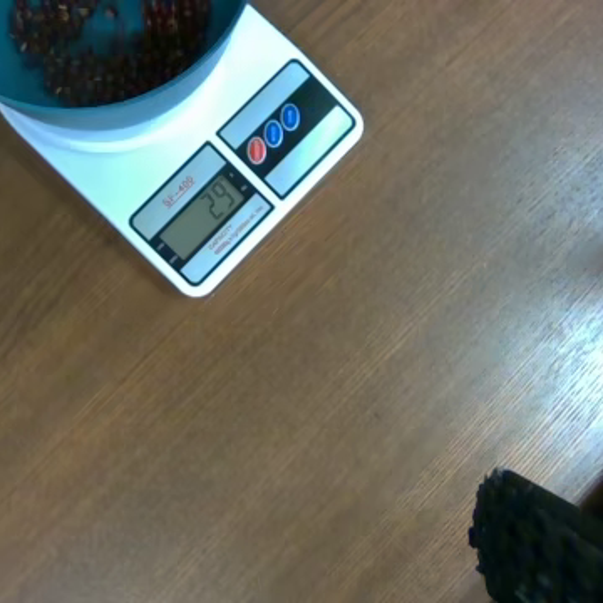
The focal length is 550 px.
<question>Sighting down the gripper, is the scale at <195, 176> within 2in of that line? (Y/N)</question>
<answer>Y</answer>
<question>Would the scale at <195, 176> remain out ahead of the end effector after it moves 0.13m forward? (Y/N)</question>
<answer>Y</answer>
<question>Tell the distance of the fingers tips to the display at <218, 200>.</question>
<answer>My estimate: 9.5in.</answer>
